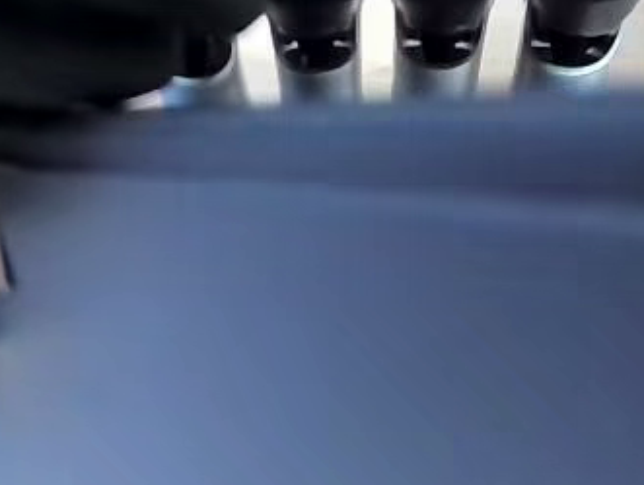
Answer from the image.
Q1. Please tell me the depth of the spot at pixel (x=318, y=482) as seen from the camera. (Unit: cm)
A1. 7.0 cm.

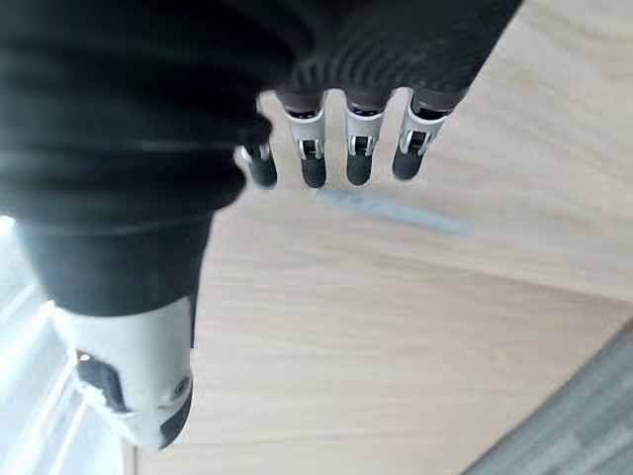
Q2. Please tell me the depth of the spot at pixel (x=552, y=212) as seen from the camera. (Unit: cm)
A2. 38.3 cm.

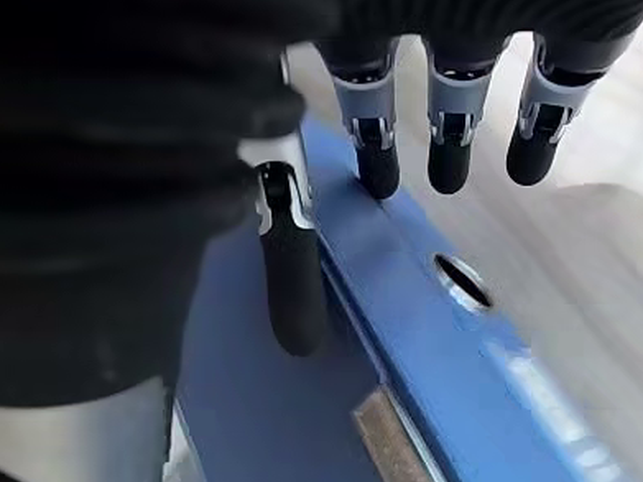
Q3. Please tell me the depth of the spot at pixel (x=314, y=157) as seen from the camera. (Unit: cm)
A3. 17.7 cm.

